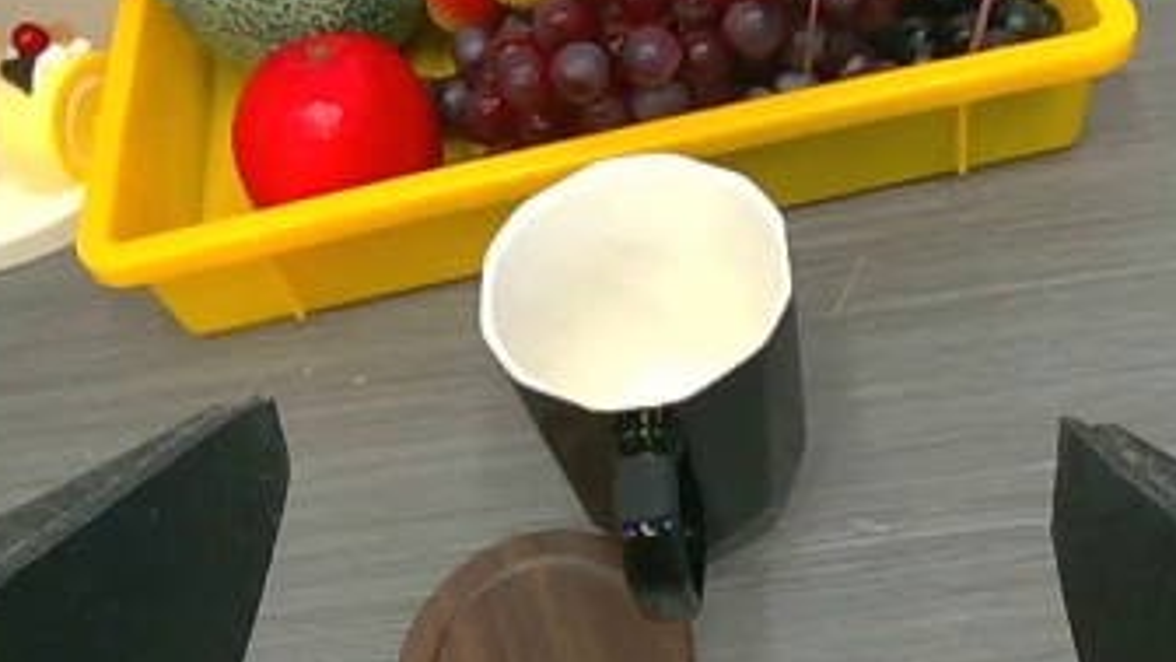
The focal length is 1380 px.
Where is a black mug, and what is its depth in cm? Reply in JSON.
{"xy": [635, 316], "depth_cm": 37.6}
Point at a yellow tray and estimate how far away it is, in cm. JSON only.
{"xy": [264, 281], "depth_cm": 48.9}
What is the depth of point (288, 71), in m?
0.496
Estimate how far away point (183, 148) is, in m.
0.545
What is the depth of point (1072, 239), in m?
0.486
